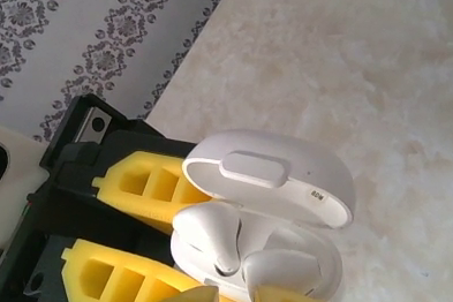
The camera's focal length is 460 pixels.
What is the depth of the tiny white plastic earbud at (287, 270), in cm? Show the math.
Physical span ≈ 1.8 cm
Edge pixels: (244, 275), (319, 268)
Span in the image = √((319 - 244)² + (275 - 268)²) = 75 px
Distance from the camera = focal length · physical span / span in the image = 460 · 1.8 / 75 = 11.0 cm
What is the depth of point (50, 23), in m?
0.600
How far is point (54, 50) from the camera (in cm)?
61.8
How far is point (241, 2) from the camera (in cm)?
63.3
